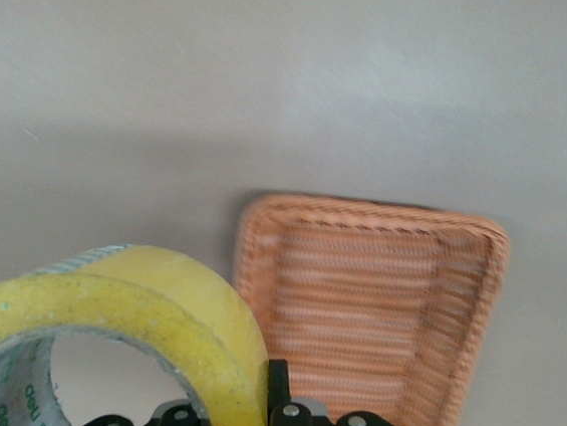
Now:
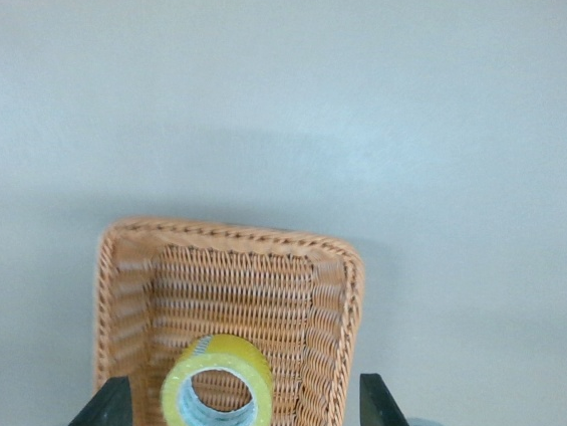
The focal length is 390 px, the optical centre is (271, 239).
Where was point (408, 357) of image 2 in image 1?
[517, 324]
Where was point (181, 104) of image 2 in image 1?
[316, 71]
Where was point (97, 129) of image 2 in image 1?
[224, 96]
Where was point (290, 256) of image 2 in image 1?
[416, 230]
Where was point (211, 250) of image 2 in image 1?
[340, 225]
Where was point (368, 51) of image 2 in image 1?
[523, 15]
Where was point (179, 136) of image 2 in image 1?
[311, 105]
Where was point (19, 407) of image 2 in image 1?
[137, 372]
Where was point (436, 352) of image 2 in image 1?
[543, 320]
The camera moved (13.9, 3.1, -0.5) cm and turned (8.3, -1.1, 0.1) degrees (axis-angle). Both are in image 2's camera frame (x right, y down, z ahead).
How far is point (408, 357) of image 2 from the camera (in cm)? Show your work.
Same point in image 1: (517, 324)
Lens distortion: small
Corrected for the turn = (517, 324) rotated by (-8.3, 1.1, -0.1) degrees = (539, 387)
Disparity in x = 539 − 408 = 131 px
Pixels from centre = 539 − 271 = 268 px
Depth = (focal length × move right − pixels from centre × move ahead) ÷ disparity = (390 × 13.9 − 268 × (-0.5)) ÷ 131 = (5421 − (-134)) ÷ 131 = 5555 ÷ 131 = 42.4 cm
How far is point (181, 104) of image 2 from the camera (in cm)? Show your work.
Same point in image 1: (316, 71)
Lens distortion: small
Corrected for the turn = (316, 71) rotated by (-8.3, 1.1, -0.1) degrees = (321, 134)
Disparity in x = 321 − 181 = 140 px
Pixels from centre = 321 − 271 = 50 px
Depth = (focal length × move right − pixels from centre × move ahead) ÷ disparity = (390 × 13.9 − 50 × (-0.5)) ÷ 140 = (5421 − (-25)) ÷ 140 = 5446 ÷ 140 = 38.9 cm
